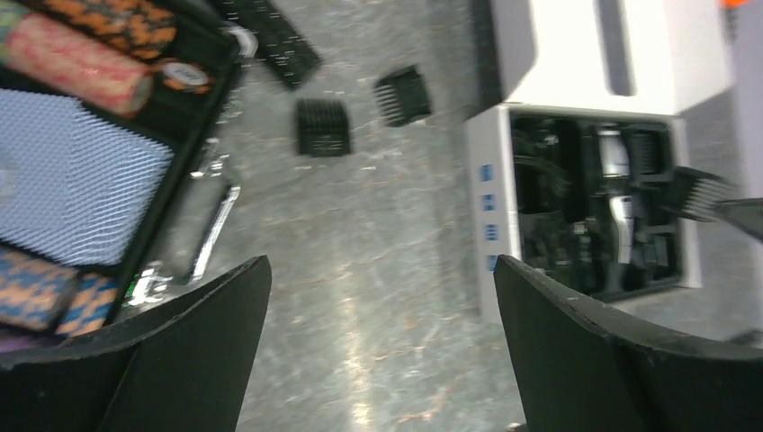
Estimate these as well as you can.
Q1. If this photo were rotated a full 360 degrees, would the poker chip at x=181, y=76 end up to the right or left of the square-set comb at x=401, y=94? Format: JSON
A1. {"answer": "left"}

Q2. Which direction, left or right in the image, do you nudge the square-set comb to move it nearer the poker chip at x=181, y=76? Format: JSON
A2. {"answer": "left"}

